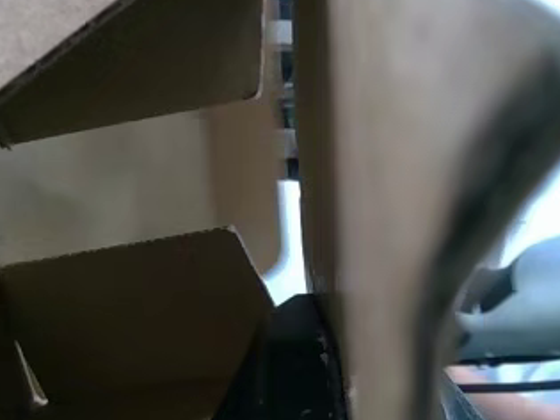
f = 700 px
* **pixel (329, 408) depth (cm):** 6.8
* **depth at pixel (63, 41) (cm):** 5.2
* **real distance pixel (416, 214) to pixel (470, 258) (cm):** 0.6
